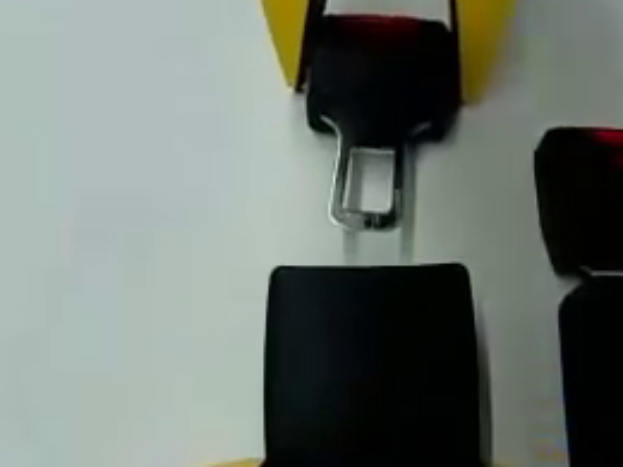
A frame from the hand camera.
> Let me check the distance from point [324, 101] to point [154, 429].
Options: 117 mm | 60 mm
117 mm
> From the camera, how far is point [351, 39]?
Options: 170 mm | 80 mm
170 mm
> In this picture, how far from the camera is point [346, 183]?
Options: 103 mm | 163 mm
163 mm
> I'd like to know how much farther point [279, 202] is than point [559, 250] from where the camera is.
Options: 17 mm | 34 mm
34 mm
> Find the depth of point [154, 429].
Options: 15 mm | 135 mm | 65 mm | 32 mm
135 mm
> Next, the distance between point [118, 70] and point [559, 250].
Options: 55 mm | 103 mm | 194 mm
194 mm
